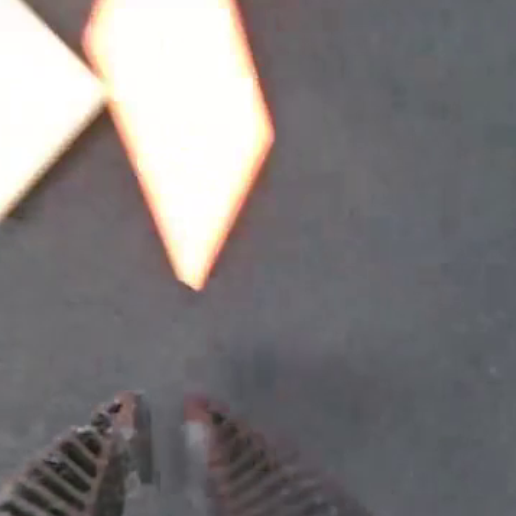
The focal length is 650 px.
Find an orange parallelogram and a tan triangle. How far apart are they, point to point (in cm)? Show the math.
Orange parallelogram: at (166, 46), depth: about 12.4 cm
Tan triangle: at (28, 94), depth: about 12.4 cm
Difference across the image: about 2.8 cm
Depth difference = 12.4 - 12.4 = 0.0 cm
Distance = sqrt(difference across the image^2 + depth difference^2) = sqrt(2.8^2 + 0.0^2) = 2.8 cm
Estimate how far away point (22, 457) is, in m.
0.157
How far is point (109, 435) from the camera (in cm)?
11.4
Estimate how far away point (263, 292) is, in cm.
15.1
